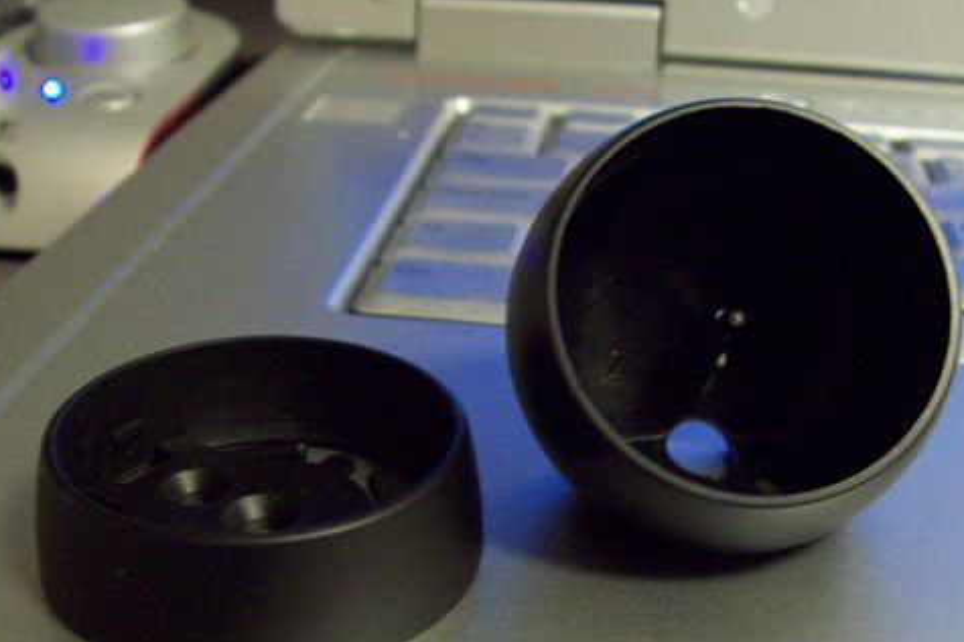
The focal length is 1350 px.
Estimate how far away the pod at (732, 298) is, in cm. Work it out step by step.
Edges: (504, 326), (962, 326)
Actual span ≈ 5.4 cm
Span in pixels = 962 - 504 = 458 px
Depth = focal length * actual span / span in pixels = 1350 * 5.4 / 458 = 15.9 cm
